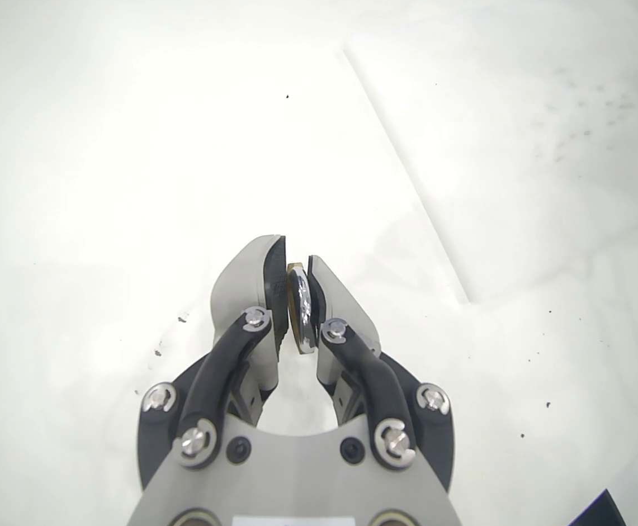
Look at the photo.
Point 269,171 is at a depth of 0.17m.
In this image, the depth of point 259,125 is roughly 0.17m.
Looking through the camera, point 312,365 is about 0.16m away.
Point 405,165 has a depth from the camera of 0.18m.
